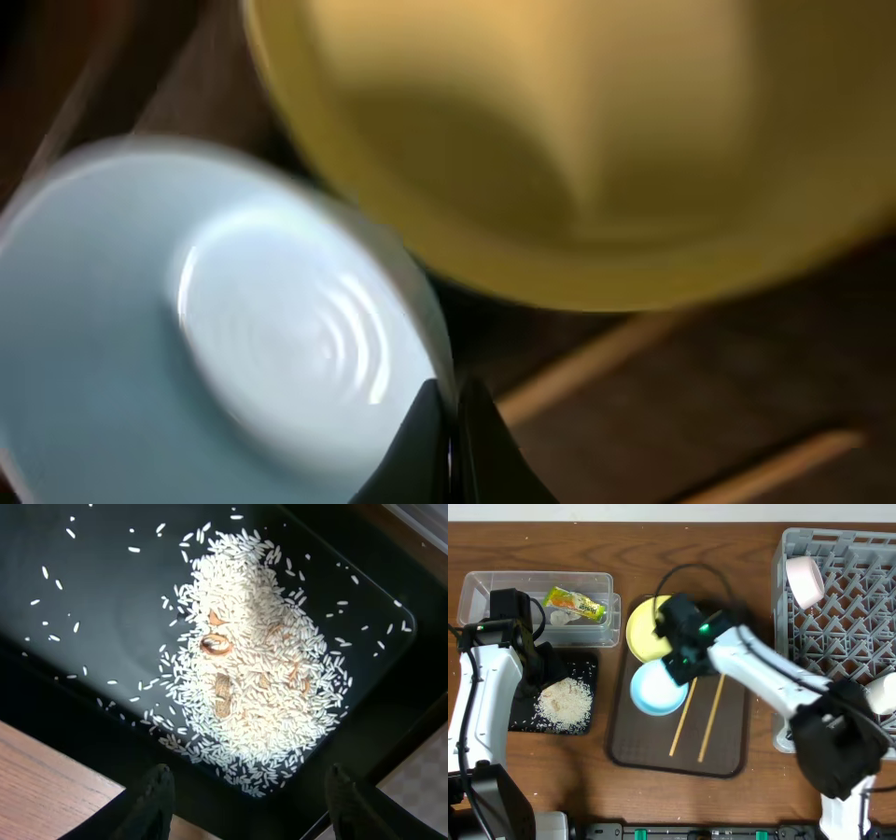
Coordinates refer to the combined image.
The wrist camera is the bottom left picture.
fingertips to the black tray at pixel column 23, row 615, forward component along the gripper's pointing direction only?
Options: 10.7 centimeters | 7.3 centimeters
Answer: 10.7 centimeters
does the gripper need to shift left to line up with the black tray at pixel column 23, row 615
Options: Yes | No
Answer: Yes
